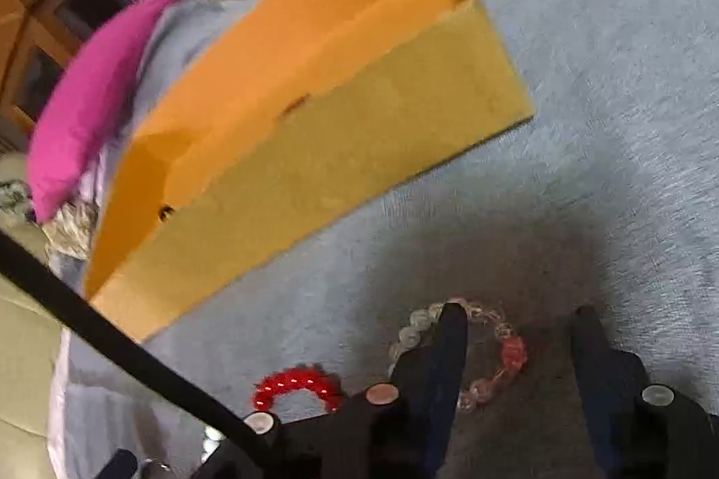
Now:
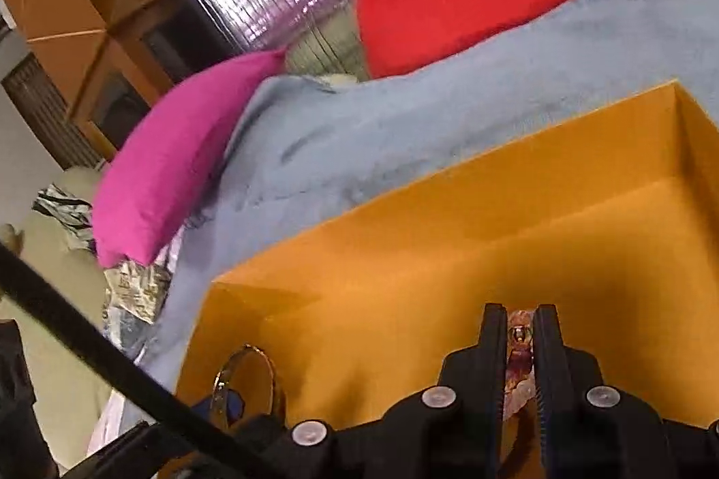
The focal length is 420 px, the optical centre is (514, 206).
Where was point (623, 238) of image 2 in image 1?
[401, 6]
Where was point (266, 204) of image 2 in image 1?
hidden
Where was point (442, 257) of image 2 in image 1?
[289, 61]
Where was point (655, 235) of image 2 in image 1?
out of view
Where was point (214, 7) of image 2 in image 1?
out of view
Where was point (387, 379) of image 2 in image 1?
[249, 145]
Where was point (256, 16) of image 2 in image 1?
out of view
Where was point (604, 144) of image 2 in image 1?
out of view
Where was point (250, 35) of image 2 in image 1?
out of view
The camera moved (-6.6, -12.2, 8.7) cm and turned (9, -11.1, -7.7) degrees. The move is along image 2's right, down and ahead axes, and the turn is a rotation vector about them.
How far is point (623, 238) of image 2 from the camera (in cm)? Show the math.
Match in image 1: (401, 6)
Lens distortion: too large to triangulate
Depth: about 21.2 cm
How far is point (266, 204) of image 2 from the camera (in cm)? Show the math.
Match in image 1: hidden, so can't triangulate
Depth: about 44.5 cm
